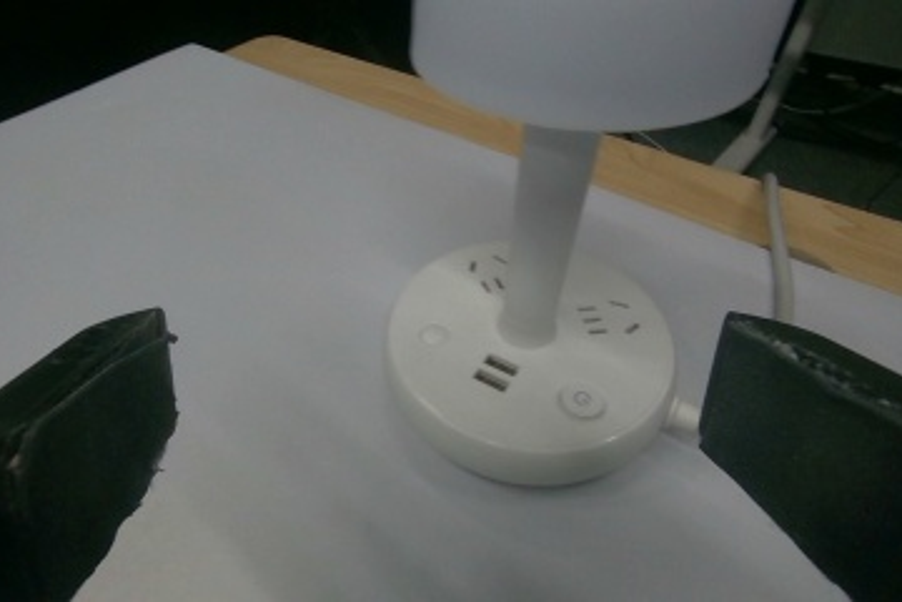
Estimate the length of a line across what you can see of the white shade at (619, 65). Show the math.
Physical span ≈ 7.8 cm
Endpoints: (417, 65), (767, 65)
Span in the image = 767 - 417 = 350 px
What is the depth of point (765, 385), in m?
0.076
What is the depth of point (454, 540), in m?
0.197
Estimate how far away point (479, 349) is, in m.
0.220
